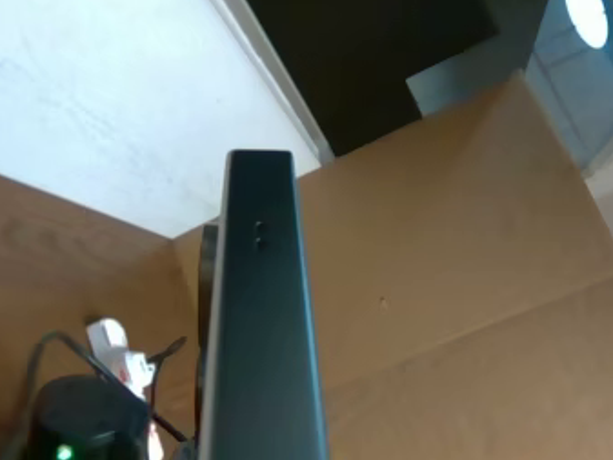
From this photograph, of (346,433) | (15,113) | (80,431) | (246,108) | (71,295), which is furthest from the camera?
(346,433)

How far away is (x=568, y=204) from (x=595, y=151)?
7.185ft

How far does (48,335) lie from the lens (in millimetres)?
701

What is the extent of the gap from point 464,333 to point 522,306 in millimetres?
112

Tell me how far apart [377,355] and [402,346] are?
5.1cm

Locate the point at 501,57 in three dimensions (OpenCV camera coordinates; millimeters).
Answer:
(376, -335, 1198)

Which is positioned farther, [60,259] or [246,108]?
[246,108]

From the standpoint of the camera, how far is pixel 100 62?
0.638m

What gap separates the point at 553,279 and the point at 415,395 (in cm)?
32.1

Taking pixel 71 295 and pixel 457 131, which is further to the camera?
pixel 457 131

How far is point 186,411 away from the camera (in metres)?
0.979

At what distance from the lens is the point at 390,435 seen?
1.095 m

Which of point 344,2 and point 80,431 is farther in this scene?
point 344,2

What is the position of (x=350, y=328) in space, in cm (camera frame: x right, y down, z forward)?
(8.2, 19.1, 114.3)

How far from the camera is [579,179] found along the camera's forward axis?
1.090m

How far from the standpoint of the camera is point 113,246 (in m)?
0.988

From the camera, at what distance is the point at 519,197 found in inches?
43.69

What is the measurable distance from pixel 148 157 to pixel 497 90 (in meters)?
0.677

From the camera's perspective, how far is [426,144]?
117.3 centimetres

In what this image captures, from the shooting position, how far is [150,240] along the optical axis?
1151 mm

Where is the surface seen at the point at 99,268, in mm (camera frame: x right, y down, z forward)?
(-326, 60, 906)

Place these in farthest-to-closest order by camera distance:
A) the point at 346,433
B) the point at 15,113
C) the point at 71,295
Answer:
the point at 346,433
the point at 71,295
the point at 15,113

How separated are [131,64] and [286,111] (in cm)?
32.9
